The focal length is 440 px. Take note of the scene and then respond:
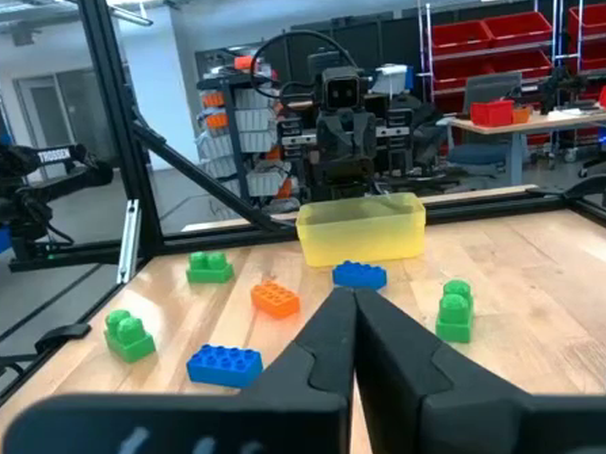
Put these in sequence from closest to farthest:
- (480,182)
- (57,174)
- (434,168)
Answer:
(57,174), (480,182), (434,168)

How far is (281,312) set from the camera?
49.7 centimetres

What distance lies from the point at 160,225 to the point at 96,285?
0.528ft

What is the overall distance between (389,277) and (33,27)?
496.9 cm

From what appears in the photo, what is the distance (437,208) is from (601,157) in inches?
139.83

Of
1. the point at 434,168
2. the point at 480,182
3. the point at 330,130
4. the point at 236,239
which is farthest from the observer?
the point at 434,168

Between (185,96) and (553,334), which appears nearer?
(553,334)

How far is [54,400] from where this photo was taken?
1.41 inches

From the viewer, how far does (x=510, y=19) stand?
366.1 centimetres

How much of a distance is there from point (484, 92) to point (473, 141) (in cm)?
45.2

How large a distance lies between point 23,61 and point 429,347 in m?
5.257

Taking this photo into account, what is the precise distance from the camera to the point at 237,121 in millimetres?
2598

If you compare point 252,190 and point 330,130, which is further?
point 252,190

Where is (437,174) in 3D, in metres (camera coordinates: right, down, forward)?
(1.058, -0.416, 3.450)

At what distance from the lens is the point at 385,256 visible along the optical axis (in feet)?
1.975

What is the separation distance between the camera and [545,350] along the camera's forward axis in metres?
0.382

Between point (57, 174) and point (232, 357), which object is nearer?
point (232, 357)

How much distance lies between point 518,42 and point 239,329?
13.117 ft

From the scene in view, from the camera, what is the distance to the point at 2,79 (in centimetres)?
422.9

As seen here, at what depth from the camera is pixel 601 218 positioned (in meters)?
0.636

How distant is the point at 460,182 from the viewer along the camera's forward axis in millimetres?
3334

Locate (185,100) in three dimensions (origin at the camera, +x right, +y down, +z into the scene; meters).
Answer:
(-1.293, -1.384, 4.836)

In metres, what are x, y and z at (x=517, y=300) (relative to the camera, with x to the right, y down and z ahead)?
(0.230, 0.079, 0.468)
